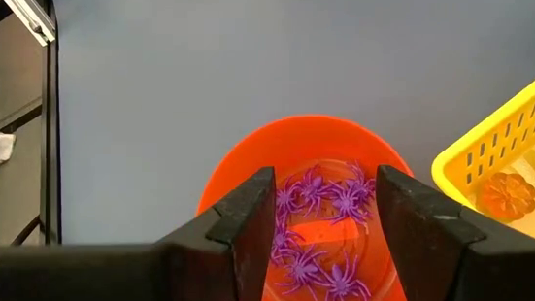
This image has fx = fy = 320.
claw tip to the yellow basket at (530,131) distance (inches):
4.7
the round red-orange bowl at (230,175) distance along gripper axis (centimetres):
6.7
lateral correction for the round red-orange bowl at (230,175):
left
